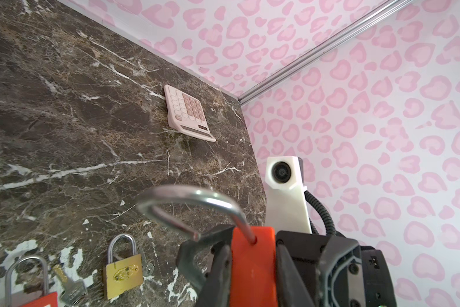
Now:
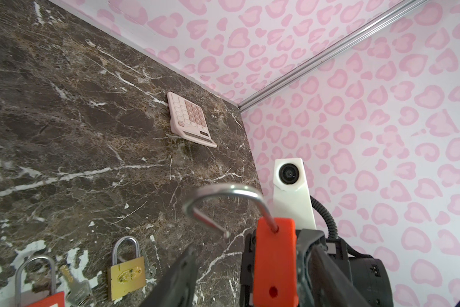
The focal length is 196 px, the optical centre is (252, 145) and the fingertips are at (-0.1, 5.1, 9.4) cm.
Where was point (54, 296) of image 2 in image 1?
[46, 297]
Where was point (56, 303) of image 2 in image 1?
[49, 304]
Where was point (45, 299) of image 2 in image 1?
[37, 300]
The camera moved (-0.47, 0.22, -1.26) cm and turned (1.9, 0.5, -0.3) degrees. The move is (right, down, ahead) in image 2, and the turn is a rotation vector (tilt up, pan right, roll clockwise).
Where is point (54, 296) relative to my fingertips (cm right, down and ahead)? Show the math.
Same point in image 1: (46, 297)
Lens distortion: small
Without the rotation = (46, 297) rotated by (-1.9, -0.5, 0.3) degrees = (36, 308)
Shift in x = 36 - 54 = -18 px
Pixels from centre = 36 - 252 = -216 px
Depth = (focal length * move right - pixels from centre * move ahead) / shift = (196 * (-0.47) - (-216) * (-1.26)) / (-18) = (-92.12 - 272.16) / (-18) = -364.28 / (-18) = 20.2 cm
Right of the camera: about -20.5 cm
Down from the camera: about 14.6 cm
Offset = (right, down, depth) - fingertips = (-20.5, 14.6, 20.2) - (-0.1, 5.1, 9.4) = (-20.4, 9.5, 10.8) cm
Would closing now pinch that exact spot? no
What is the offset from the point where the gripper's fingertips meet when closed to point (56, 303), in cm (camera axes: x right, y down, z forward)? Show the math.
Same point in image 1: (49, 304)
Lens distortion: small
Without the rotation = (49, 304) rotated by (-1.9, -0.5, 0.3) degrees = (39, 316)
Shift in x = 39 - 56 = -17 px
Pixels from centre = 39 - 252 = -213 px
Depth = (focal length * move right - pixels from centre * move ahead) / shift = (196 * (-0.47) - (-213) * (-1.26)) / (-17) = (-92.12 - 268.38) / (-17) = -360.5 / (-17) = 21.2 cm
Right of the camera: about -21.2 cm
Down from the camera: about 16.1 cm
Offset = (right, down, depth) - fingertips = (-21.2, 16.1, 21.2) - (-0.1, 5.1, 9.4) = (-21.1, 11.0, 11.8) cm
Would closing now pinch that exact spot? no
